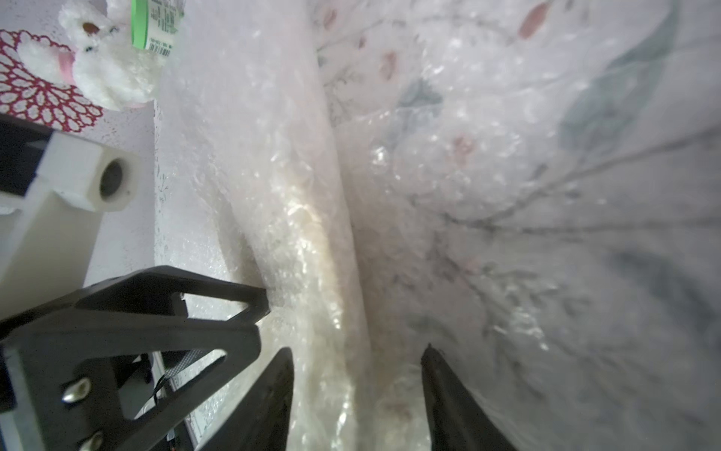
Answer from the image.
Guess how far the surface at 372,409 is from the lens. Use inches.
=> 4.7 inches
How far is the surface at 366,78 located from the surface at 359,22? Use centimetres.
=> 2.7 centimetres
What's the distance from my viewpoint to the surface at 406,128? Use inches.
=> 4.2 inches
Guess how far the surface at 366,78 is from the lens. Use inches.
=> 4.8 inches
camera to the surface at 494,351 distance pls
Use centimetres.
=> 8.3 centimetres
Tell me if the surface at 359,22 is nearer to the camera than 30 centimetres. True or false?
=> True
